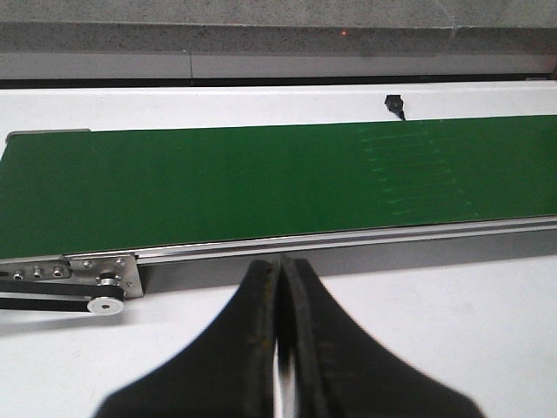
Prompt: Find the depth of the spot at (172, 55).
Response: The depth is 23.1 inches.

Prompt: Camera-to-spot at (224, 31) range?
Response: Roughly 22.1 inches.

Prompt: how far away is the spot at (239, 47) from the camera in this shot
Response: Roughly 22.9 inches from the viewpoint.

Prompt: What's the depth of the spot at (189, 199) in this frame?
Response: Estimated at 15.2 inches.

